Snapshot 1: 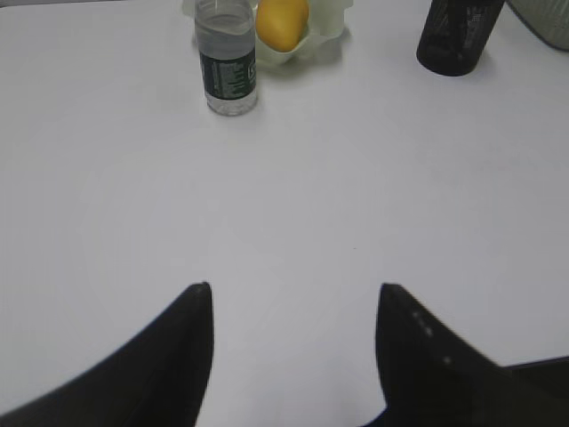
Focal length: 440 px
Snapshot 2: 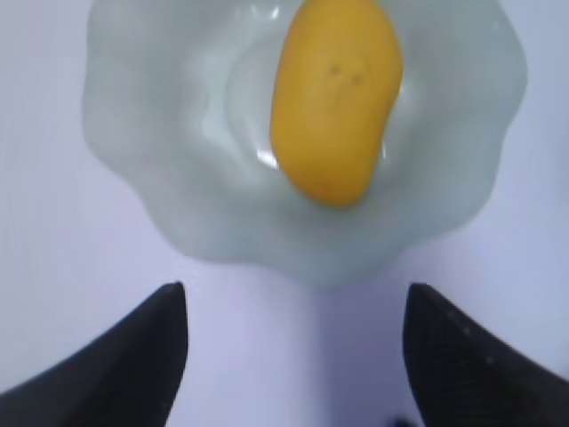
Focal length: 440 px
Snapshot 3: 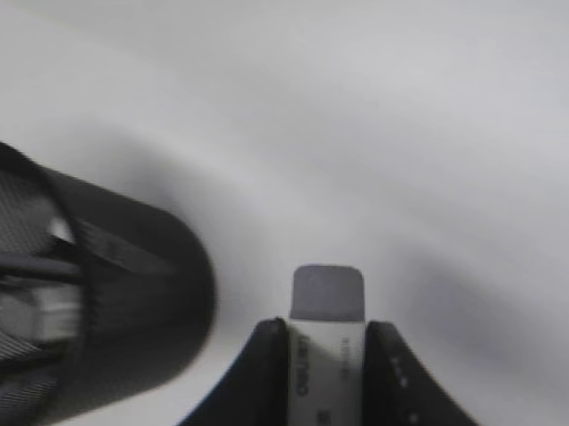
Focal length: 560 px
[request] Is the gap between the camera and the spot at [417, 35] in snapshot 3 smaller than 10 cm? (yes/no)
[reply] no
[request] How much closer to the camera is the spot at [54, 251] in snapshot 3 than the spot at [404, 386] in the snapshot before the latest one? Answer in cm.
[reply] 5.9
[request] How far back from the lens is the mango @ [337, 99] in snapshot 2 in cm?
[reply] 20.2
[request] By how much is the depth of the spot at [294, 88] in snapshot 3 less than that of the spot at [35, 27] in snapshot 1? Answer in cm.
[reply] 35.5
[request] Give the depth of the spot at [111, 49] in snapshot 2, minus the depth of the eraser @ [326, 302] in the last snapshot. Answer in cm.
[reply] 11.3
